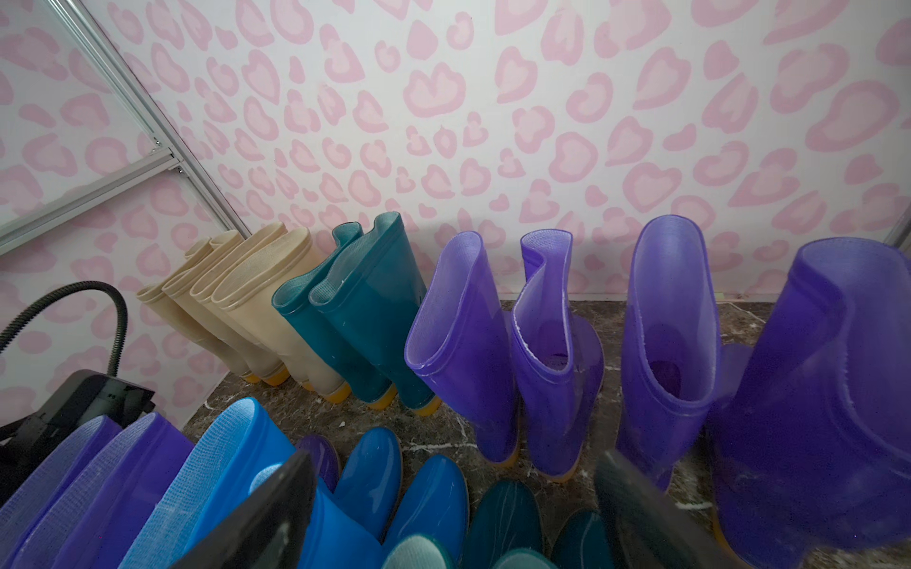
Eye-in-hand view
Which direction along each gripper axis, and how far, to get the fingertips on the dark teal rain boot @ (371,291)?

left by 9.9 centimeters, down by 8.8 centimeters and forward by 27.5 centimeters

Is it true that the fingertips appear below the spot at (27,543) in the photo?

no

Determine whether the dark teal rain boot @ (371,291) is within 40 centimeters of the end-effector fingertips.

yes

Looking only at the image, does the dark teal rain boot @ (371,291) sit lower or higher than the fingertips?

higher

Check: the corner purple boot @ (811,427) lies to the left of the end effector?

no

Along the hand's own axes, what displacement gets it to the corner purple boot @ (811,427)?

right by 20.5 centimeters, down by 6.1 centimeters and forward by 6.8 centimeters

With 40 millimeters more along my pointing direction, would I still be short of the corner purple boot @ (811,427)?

yes

